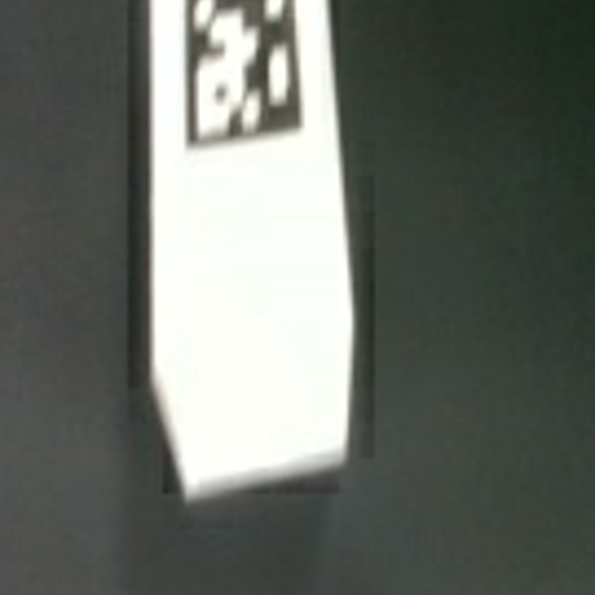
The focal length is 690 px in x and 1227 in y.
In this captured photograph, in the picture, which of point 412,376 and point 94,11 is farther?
point 94,11

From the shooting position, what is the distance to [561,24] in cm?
15.6

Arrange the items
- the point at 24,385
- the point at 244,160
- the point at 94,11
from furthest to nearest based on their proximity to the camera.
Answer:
the point at 94,11, the point at 24,385, the point at 244,160

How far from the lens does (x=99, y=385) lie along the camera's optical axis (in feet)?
0.44

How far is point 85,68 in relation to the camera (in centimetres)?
15.6

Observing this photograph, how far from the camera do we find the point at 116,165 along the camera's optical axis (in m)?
0.15

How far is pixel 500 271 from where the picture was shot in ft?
0.46

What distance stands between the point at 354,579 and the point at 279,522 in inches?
0.58

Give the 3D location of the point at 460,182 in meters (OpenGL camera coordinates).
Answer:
(0.035, 0.014, -0.146)

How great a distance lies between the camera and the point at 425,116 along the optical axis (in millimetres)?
150

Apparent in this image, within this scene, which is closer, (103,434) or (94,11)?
(103,434)

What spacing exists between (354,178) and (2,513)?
7.6cm

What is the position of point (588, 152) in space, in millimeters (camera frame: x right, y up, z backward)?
(63, 18, -147)

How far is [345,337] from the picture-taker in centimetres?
10.6

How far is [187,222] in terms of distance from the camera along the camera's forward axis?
11.2cm

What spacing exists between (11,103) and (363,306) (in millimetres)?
79

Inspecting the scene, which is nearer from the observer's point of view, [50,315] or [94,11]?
[50,315]

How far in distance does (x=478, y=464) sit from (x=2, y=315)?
9.3 cm

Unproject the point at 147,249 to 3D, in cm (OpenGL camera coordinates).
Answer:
(-3.0, 0.6, -14.3)

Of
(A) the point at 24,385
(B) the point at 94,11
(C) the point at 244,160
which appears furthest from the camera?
(B) the point at 94,11

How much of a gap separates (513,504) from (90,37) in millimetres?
106

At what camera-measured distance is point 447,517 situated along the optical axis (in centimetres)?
12.6
